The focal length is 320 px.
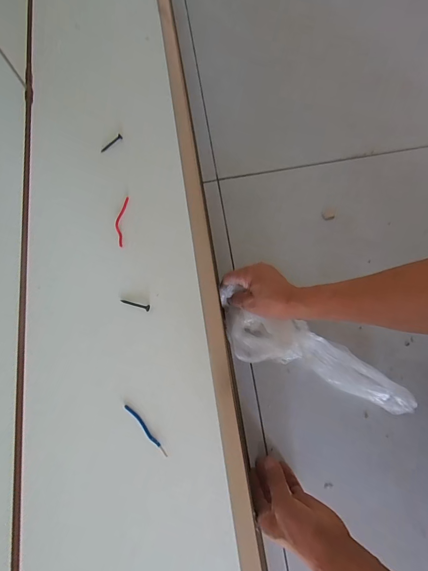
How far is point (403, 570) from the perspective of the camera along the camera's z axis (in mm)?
444

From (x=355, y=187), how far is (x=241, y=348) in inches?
15.03

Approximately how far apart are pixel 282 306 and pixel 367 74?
602mm

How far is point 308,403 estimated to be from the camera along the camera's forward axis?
0.506 m

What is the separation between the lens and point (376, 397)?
1.525 feet

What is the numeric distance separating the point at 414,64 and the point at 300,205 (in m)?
0.432

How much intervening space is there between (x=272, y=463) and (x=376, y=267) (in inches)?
14.29

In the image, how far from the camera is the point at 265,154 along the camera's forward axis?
63.5 cm

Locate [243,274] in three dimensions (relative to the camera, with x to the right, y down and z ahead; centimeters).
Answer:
(4.3, -1.5, 46.1)

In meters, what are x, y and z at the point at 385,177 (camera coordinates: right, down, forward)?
(0.333, -0.209, 0.620)

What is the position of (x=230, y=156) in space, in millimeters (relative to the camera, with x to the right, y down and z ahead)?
(33, -258, 638)

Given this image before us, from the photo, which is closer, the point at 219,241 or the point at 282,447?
the point at 282,447

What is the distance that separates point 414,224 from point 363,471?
0.430 metres

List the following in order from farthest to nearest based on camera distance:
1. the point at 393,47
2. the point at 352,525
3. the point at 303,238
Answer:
the point at 393,47 → the point at 303,238 → the point at 352,525

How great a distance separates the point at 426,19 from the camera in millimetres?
745

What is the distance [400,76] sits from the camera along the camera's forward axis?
27.40 inches

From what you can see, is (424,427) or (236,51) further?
(236,51)

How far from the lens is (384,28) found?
727mm

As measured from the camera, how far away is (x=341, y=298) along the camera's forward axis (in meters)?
0.386

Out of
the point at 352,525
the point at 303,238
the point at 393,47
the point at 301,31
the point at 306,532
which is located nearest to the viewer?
the point at 306,532

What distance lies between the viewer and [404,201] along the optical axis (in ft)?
1.973

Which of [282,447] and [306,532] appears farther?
[282,447]

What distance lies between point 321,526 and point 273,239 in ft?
1.394
